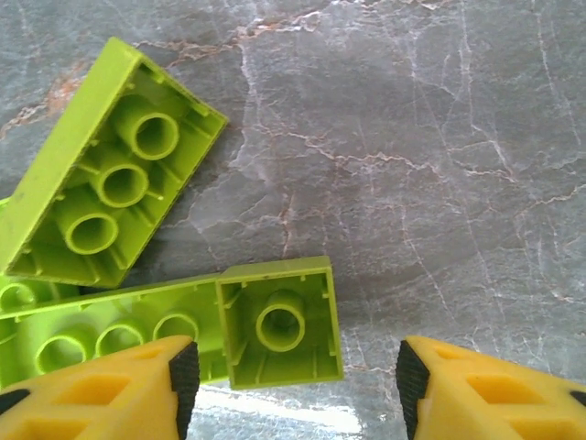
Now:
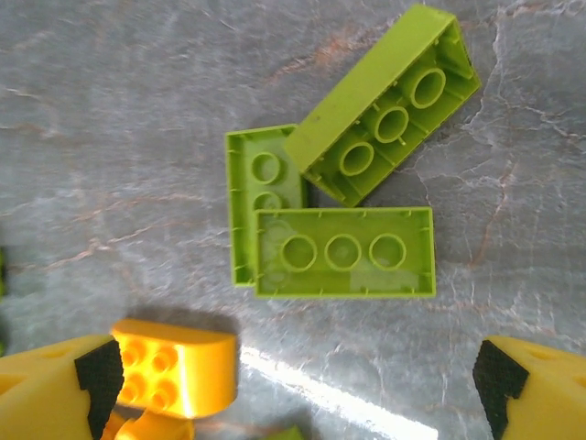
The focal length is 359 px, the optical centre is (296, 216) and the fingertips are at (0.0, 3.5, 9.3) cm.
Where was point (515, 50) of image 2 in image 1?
[265, 73]
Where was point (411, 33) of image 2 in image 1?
[104, 77]
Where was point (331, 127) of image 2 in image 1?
[32, 208]
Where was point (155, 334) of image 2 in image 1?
out of view
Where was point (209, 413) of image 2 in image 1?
out of view
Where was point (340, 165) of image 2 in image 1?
[70, 246]
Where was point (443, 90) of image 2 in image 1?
[181, 132]
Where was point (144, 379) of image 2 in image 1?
out of view
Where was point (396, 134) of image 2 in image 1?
[137, 193]
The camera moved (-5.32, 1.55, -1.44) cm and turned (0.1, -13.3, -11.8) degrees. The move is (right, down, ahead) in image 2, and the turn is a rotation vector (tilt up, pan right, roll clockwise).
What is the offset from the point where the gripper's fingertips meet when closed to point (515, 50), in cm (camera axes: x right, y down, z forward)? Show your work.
Same point in image 1: (265, 73)
Lens distortion: small
Corrected for the turn = (265, 73) rotated by (-0.1, 13.3, 11.8) degrees = (379, 77)
Parallax in x = 379 − 515 = -136 px
Pixels from centre = 379 − 296 = 83 px
Depth = (focal length × move right − pixels from centre × move ahead) ÷ parallax = (359 × (-5.32) − 83 × (-1.44)) ÷ (-136) = (-1909.88 − (-119.52)) ÷ (-136) = -1790.36 ÷ (-136) = 13.2 cm
Right of the camera = (x − centre x) × depth ÷ focal length = (515 − 296) × 13.2 ÷ 359 = 8.1 cm
Down from the camera = (y − centre y) × depth ÷ focal length = (50 − 216) × 13.2 ÷ 359 = -6.1 cm
From the fingertips = (right, down, depth) − fingertips = (8.1, -6.1, 13.2) − (0.0, 3.5, 9.3) = (8.1, -9.6, 3.9) cm
Would the fingertips close on that exact spot? no
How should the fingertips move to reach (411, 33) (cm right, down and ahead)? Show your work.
Same point in image 1: (104, 77)
Lens distortion: small
Corrected for the turn = (104, 77) rotated by (-0.1, 13.3, 11.8) degrees = (229, 63)
Parallax in x = 229 − 411 = -182 px
Pixels from centre = 229 − 296 = -67 px
Depth = (focal length × move right − pixels from centre × move ahead) ÷ parallax = (359 × (-5.32) − (-67) × (-1.44)) ÷ (-182) = (-1909.88 − 96.48) ÷ (-182) = -2006.36 ÷ (-182) = 11.0 cm
Right of the camera = (x − centre x) × depth ÷ focal length = (411 − 296) × 11.0 ÷ 359 = 3.5 cm
Down from the camera = (y − centre y) × depth ÷ focal length = (33 − 216) × 11.0 ÷ 359 = -5.6 cm
From the fingertips = (right, down, depth) − fingertips = (3.5, -5.6, 11.0) − (0.0, 3.5, 9.3) = (3.5, -9.1, 1.7) cm
Would the fingertips close on that exact spot? no
